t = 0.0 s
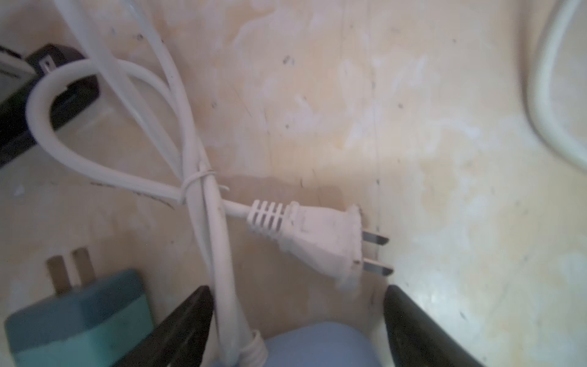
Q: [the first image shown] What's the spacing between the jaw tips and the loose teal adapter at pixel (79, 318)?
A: 84 mm
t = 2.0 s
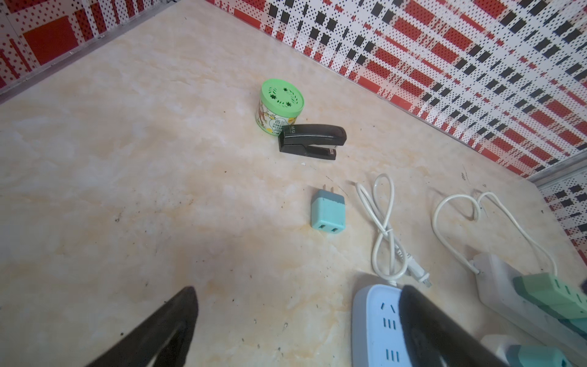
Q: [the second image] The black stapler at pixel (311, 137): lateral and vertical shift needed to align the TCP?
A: Right by 23 mm, then up by 5 mm
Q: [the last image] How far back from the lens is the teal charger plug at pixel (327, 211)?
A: 267 mm
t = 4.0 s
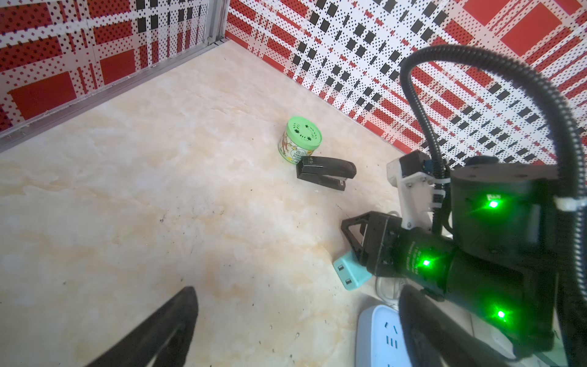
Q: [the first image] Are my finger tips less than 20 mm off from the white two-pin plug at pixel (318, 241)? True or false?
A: False
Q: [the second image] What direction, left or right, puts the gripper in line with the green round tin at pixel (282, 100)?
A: Left
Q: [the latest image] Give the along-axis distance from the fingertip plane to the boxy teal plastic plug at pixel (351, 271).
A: 137 mm
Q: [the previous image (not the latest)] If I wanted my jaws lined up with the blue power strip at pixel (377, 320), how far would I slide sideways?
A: Right by 86 mm
